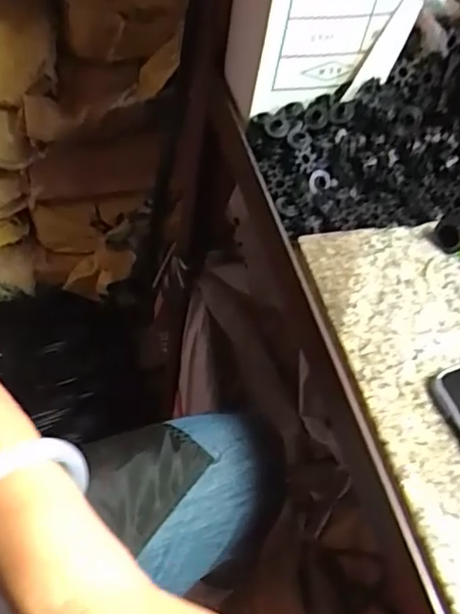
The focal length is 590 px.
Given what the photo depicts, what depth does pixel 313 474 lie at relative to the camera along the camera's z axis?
103.6 cm

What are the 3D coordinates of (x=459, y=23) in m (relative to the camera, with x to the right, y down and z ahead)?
(0.186, -0.223, 0.553)

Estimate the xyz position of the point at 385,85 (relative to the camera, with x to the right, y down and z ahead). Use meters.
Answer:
(0.123, -0.171, 0.529)

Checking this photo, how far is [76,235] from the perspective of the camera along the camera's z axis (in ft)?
4.23

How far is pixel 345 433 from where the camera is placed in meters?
0.93

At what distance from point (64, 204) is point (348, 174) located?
0.89 meters

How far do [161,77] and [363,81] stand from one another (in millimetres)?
585

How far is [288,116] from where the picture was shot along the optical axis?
0.51 meters

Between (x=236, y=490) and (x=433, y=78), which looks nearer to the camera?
(x=236, y=490)

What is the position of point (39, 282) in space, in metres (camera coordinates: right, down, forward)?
(-0.420, -0.045, 1.310)

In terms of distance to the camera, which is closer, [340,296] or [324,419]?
[340,296]

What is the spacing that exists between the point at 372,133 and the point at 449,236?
0.12m

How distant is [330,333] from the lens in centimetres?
39.2

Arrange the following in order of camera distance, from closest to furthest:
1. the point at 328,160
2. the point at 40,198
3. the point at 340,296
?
1. the point at 340,296
2. the point at 328,160
3. the point at 40,198

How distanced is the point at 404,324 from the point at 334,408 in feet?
1.81

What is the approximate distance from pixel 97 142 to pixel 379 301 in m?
0.85

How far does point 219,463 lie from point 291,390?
0.47 meters

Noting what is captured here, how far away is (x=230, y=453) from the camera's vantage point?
46.2 centimetres

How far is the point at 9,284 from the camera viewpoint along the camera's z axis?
1.29 meters

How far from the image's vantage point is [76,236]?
1289mm

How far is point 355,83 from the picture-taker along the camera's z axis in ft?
1.71

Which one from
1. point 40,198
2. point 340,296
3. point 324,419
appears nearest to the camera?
point 340,296

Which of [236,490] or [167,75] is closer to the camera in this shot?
[236,490]
